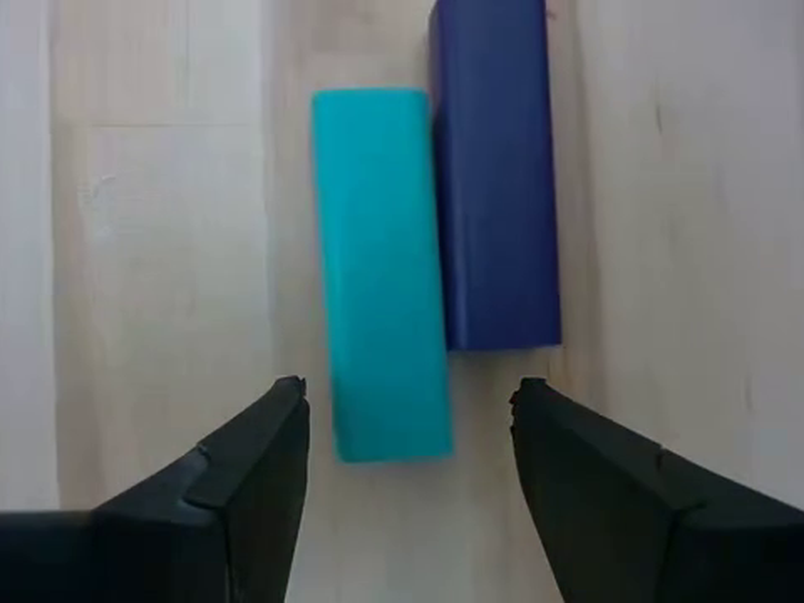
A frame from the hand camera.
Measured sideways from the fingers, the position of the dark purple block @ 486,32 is 1.6 centimetres to the right.
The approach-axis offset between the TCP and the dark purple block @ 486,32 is 3.1 centimetres.
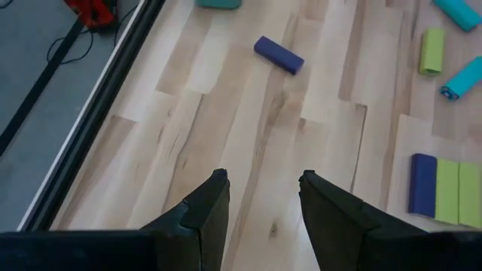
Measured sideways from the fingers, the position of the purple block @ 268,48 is 2.7 centimetres to the right.
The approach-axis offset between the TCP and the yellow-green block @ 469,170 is 16.9 centimetres.
